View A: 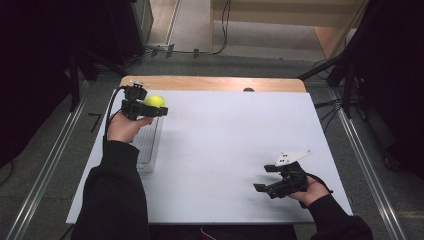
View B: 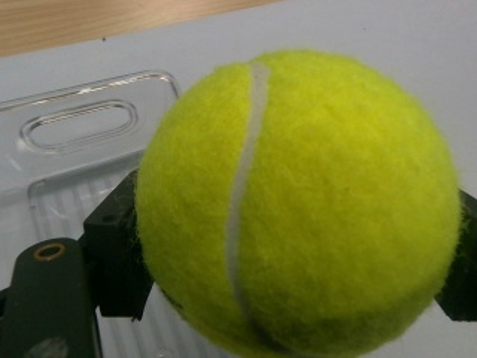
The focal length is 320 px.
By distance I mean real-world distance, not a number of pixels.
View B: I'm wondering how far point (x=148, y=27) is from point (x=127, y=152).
~4.9 inches

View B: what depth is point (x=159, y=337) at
7.4 inches or so.

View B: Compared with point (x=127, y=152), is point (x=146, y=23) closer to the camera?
no

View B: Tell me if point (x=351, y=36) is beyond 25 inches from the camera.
no

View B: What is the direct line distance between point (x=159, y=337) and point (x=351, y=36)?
roughly 11.6 inches

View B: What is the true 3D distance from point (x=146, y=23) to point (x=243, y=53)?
roughly 3.5 inches

